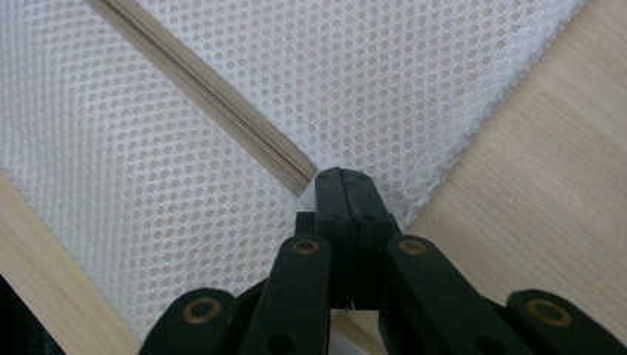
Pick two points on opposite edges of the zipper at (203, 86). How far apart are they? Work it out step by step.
Real size ≈ 1.4 cm
Endpoints: (192, 99), (216, 73)
Size in the image = √((216 − 192)² + (99 − 73)²) = 35 px
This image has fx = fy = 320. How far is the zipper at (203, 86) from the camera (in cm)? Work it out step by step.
Depth = focal length × real size / size in the image = 320 × 1.4 / 35 = 12.8 cm
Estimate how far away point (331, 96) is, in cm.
10.2
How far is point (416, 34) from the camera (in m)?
0.097
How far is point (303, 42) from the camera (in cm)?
11.8
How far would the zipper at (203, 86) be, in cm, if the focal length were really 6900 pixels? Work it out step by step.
Depth = focal length × real size / size in the image = 6900 × 1.4 / 35 = 276.0 cm
